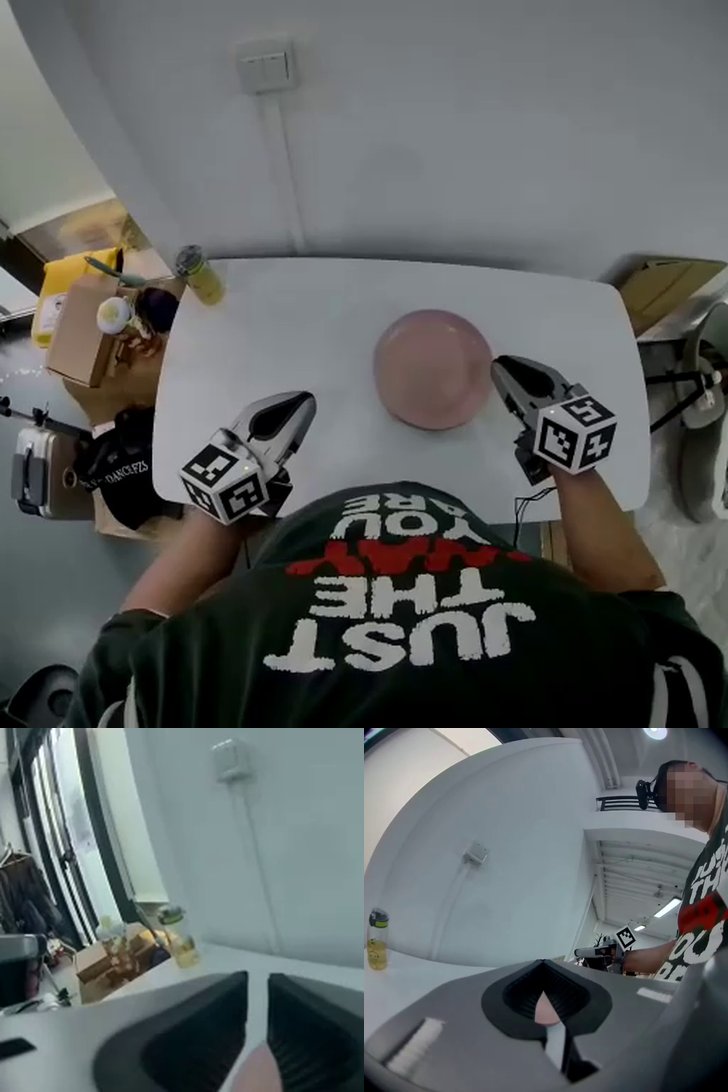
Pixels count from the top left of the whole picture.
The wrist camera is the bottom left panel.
The distance from the camera to point (x=269, y=928) exceeds that to point (x=296, y=832) by 6.7 in.
Of the two, point (x=260, y=975) and point (x=143, y=846), the farther is point (x=143, y=846).
From the viewpoint of this photo, point (x=49, y=740) is 78.1 in away.
Point (x=34, y=889) is at a depth of 111.9 in.
The z-distance from the camera to point (x=194, y=934) is 34.7 in.
Between point (x=34, y=889) and point (x=49, y=740), the distance is 63.2 in.
